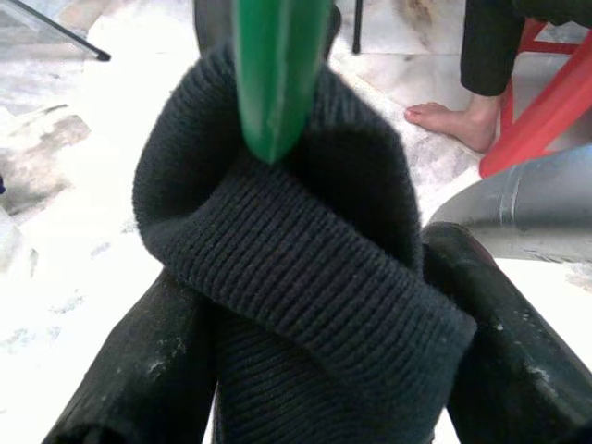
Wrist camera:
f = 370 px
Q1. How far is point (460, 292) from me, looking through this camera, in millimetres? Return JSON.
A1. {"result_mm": 69}

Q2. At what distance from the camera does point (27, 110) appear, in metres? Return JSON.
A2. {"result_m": 0.98}

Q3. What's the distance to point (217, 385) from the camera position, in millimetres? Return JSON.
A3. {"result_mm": 72}

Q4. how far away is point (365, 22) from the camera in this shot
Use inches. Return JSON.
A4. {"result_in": 39}

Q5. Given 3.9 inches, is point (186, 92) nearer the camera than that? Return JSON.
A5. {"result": true}

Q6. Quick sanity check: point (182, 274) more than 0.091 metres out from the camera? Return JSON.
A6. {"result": false}

